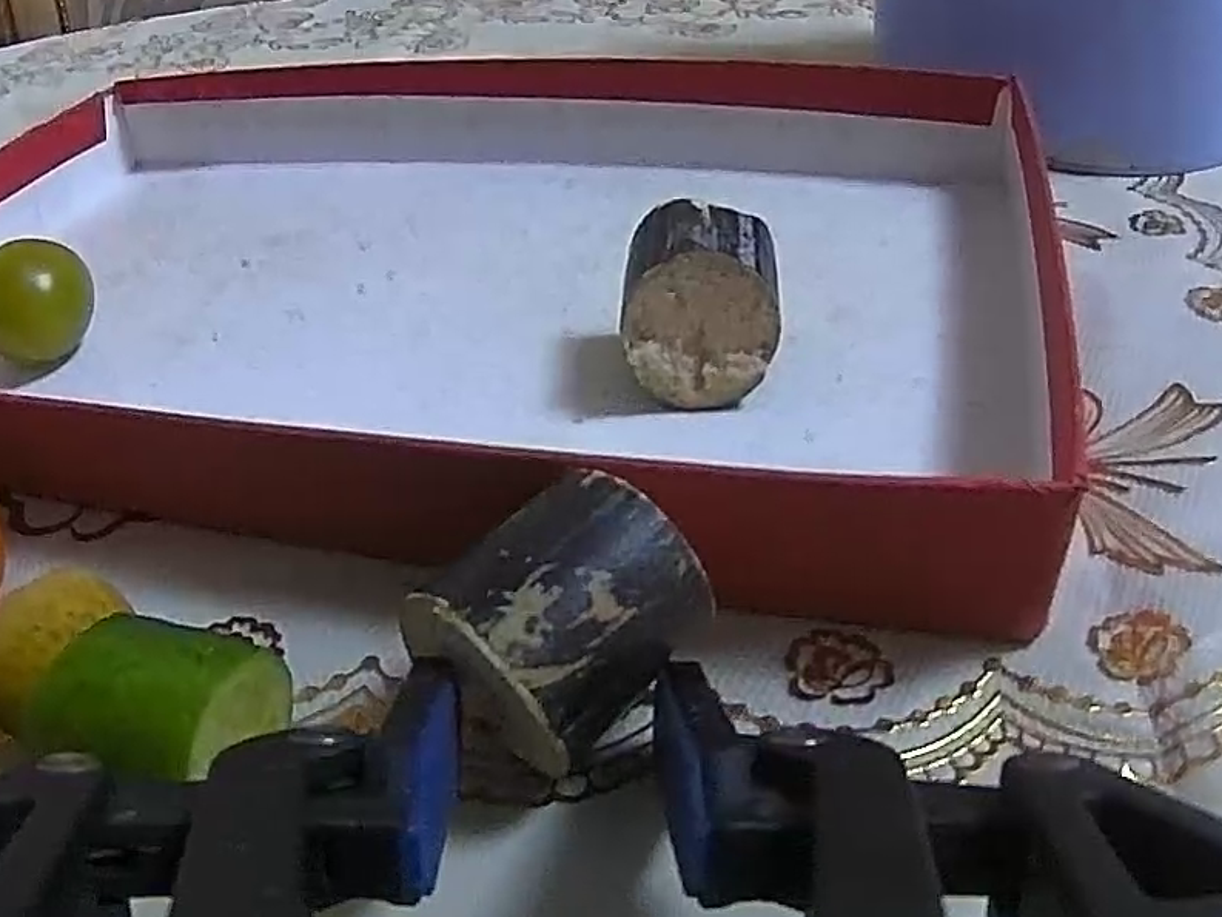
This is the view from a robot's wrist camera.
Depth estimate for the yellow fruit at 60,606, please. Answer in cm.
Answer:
17.7 cm
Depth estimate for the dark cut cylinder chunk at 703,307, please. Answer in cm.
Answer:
23.1 cm
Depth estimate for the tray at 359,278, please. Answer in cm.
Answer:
31.1 cm
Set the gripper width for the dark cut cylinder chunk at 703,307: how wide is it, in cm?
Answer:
3.2 cm
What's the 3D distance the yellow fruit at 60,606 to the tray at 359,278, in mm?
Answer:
153 mm
